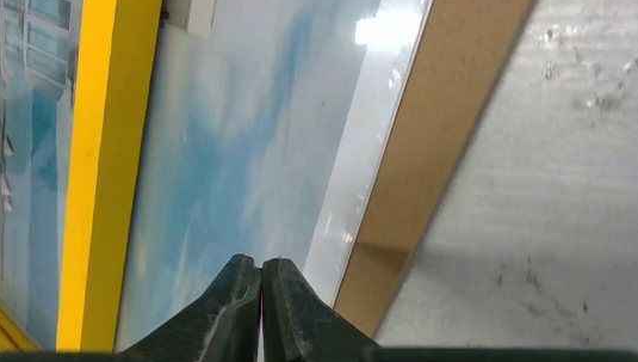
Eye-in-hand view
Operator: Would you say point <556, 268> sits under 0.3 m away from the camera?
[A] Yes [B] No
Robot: A
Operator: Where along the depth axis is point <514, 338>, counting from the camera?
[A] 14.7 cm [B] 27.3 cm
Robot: A
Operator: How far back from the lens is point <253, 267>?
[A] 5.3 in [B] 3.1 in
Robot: A
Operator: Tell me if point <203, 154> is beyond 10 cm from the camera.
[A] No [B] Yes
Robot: B
